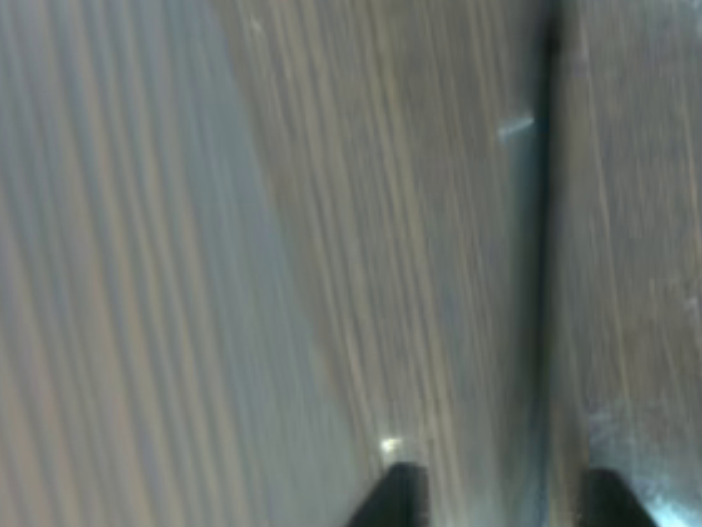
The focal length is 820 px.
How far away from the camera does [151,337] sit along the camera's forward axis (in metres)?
0.173

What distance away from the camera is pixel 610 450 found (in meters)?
0.143

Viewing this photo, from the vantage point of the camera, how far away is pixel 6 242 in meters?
0.181

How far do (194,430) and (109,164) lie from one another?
0.182 feet

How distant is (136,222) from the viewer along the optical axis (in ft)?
0.550

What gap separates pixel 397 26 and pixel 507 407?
71 mm

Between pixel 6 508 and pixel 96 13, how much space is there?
11.1cm

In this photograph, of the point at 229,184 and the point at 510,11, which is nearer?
the point at 510,11

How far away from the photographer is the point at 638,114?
126 millimetres

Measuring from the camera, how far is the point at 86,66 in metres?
0.163

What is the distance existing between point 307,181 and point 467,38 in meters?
0.040

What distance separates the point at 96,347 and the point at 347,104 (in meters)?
0.075

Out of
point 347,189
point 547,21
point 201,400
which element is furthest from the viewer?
point 201,400

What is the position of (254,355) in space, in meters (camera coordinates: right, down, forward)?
(-0.018, 0.017, 0.165)

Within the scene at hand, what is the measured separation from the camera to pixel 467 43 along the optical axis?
0.134 meters

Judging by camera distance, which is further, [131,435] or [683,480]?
[131,435]

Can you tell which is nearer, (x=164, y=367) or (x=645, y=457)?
(x=645, y=457)

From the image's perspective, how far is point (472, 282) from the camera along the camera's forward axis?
14.5cm

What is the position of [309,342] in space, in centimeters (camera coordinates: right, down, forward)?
(-0.7, 1.5, 16.0)

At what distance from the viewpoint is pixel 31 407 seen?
0.621 ft

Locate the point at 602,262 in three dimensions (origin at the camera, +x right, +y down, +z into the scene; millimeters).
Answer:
(43, 0, 135)

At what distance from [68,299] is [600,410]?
10.8 centimetres

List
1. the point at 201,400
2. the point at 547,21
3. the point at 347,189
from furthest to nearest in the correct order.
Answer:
the point at 201,400, the point at 347,189, the point at 547,21
